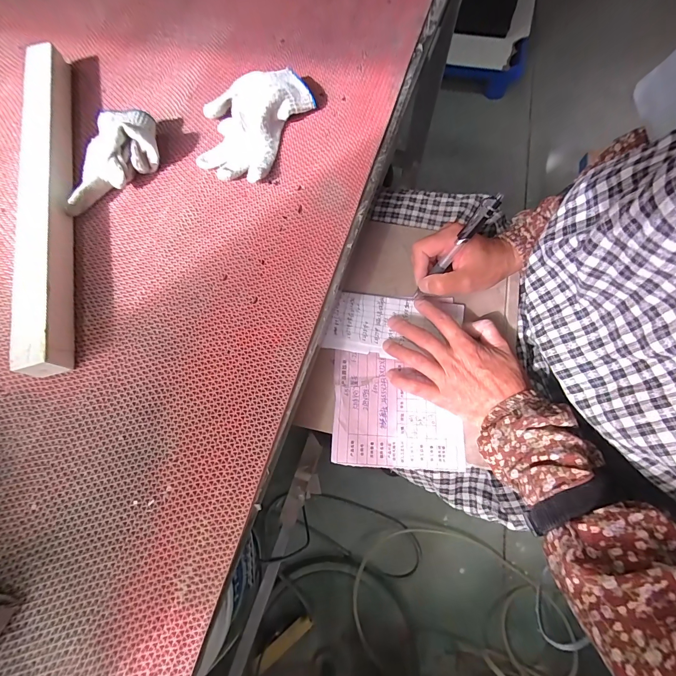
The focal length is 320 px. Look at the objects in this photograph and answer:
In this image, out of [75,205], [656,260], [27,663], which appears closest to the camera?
[656,260]

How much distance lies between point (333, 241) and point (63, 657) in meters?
0.447

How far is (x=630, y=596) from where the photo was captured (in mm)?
209

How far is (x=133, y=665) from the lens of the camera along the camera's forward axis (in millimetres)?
260

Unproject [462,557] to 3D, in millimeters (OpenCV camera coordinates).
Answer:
(338, 594, 879)

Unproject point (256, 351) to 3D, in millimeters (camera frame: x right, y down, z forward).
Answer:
(-85, 14, 340)

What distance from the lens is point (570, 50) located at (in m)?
1.180

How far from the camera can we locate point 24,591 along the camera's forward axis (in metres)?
0.279

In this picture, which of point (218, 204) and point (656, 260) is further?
point (218, 204)

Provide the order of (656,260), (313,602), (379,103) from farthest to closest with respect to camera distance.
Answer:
(313,602) → (379,103) → (656,260)

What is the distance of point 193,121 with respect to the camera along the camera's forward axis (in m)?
0.437

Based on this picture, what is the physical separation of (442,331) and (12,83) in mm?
703

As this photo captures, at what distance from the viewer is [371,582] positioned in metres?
0.844

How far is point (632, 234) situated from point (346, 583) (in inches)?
37.58

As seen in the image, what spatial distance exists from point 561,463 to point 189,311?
0.388m

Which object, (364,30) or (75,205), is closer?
(75,205)

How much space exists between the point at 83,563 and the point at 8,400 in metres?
0.182

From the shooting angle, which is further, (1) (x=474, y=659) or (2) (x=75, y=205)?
(1) (x=474, y=659)

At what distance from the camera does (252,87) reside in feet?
1.337

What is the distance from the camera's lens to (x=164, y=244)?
0.387 meters

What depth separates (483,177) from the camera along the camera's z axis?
134.0cm

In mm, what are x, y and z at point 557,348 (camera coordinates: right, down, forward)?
(197, 9, 292)

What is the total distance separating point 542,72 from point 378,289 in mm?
1411
